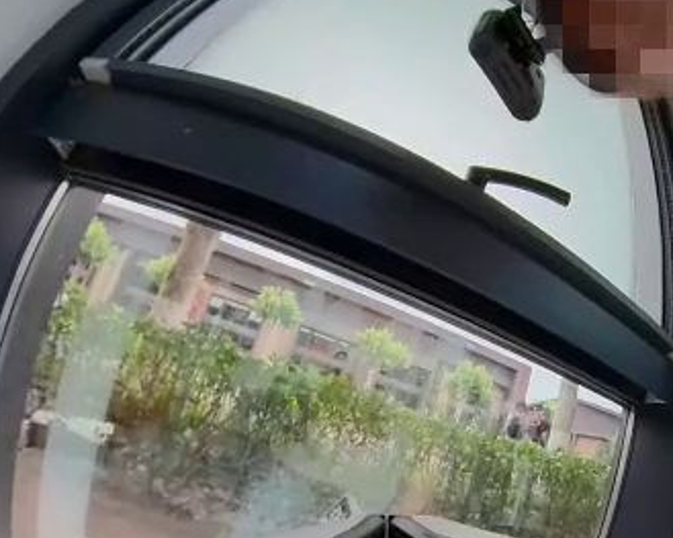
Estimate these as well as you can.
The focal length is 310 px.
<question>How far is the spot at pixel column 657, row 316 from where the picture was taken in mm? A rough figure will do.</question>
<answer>343mm</answer>
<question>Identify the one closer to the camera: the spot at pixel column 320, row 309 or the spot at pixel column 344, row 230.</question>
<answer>the spot at pixel column 344, row 230</answer>
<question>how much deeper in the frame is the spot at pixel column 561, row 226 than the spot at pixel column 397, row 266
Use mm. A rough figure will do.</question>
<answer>107mm</answer>
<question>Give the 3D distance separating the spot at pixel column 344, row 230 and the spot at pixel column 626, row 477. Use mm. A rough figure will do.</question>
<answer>567mm</answer>
